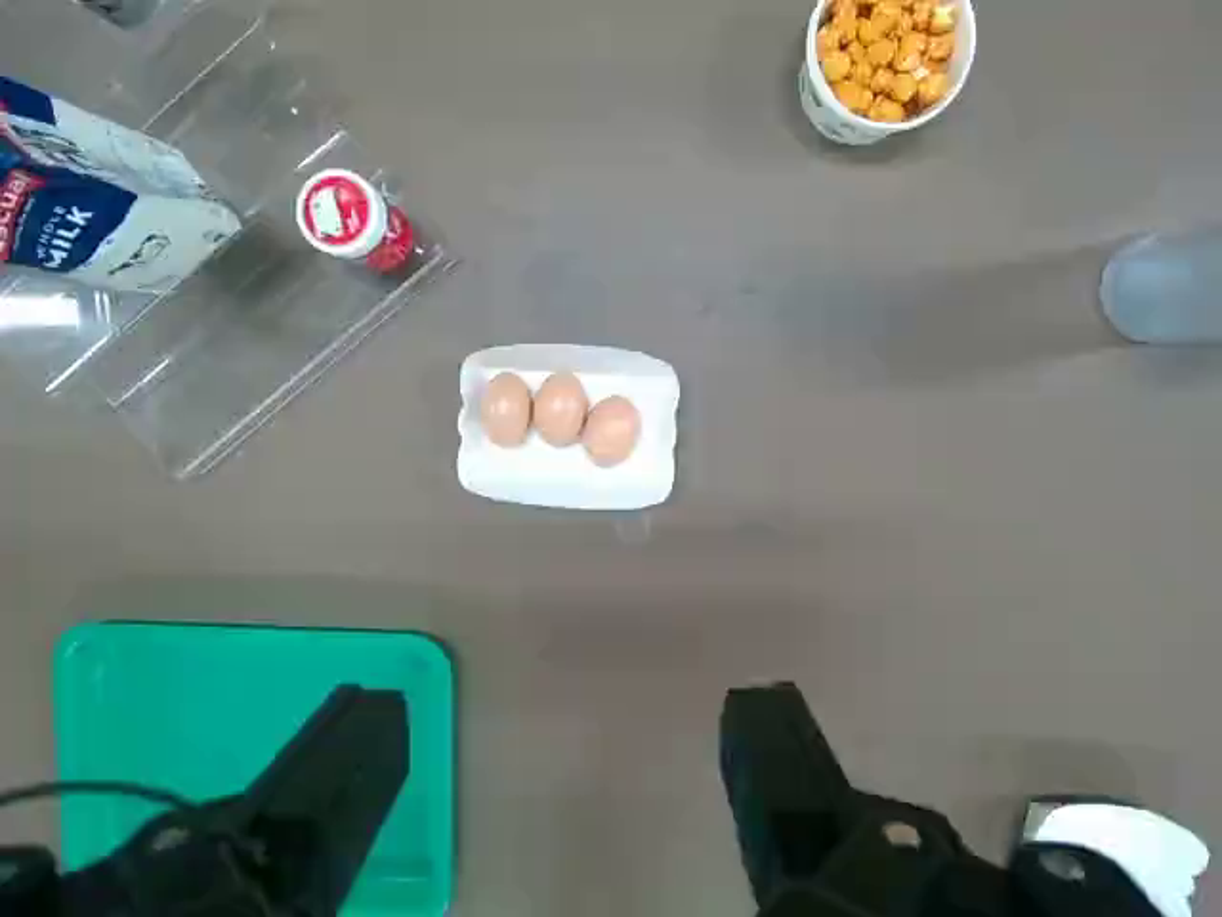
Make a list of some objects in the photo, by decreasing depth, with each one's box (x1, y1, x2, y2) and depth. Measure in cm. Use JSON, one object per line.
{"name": "green plastic tray", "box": [53, 623, 454, 917], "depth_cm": 63.3}
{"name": "white plastic object", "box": [1027, 804, 1209, 917], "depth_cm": 61.6}
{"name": "white egg tray", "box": [456, 344, 680, 510], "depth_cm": 60.7}
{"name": "clear plastic tray", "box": [0, 0, 454, 478], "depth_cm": 60.4}
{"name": "brown egg", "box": [582, 395, 642, 468], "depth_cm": 57.5}
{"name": "brown egg", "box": [533, 373, 590, 447], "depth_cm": 57.3}
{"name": "brown egg", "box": [479, 373, 531, 447], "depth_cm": 57.0}
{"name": "white plastic object", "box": [1100, 225, 1222, 344], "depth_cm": 54.5}
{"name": "white snack cup", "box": [798, 0, 978, 145], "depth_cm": 53.8}
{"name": "white plastic object", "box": [294, 168, 390, 260], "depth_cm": 47.9}
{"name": "milk carton", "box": [0, 76, 241, 292], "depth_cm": 36.2}

